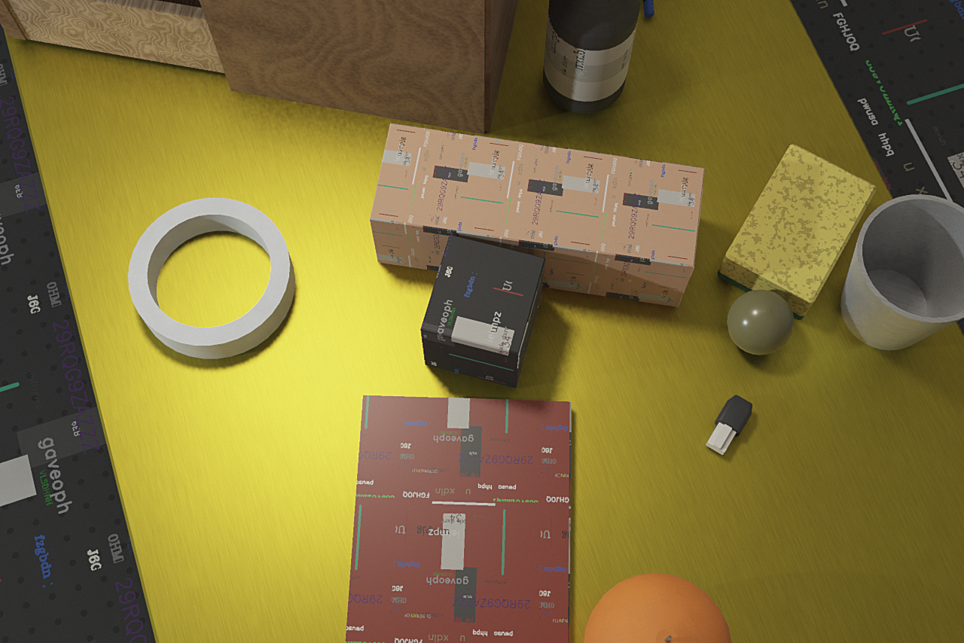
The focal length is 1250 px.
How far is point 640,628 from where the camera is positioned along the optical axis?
25.38 inches

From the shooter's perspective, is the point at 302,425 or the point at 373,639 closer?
the point at 373,639

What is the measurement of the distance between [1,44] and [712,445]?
1.45 m

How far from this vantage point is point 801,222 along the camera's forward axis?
0.77 meters

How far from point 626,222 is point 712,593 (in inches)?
8.72

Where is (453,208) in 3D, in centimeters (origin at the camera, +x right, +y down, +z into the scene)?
(-1.7, -6.7, 73.9)

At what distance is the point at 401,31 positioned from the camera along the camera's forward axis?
73.6 centimetres

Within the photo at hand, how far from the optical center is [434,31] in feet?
2.39

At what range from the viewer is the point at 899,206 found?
0.73 m

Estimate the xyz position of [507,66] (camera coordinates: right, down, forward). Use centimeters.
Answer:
(1.7, -17.3, 84.9)

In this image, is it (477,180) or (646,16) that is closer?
(477,180)

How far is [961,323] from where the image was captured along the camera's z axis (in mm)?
1670

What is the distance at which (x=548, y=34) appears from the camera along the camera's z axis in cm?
78.7

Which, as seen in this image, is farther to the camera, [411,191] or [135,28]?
[135,28]

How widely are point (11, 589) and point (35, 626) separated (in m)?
0.06

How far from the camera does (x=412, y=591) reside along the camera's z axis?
711 mm

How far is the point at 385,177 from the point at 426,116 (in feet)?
0.31
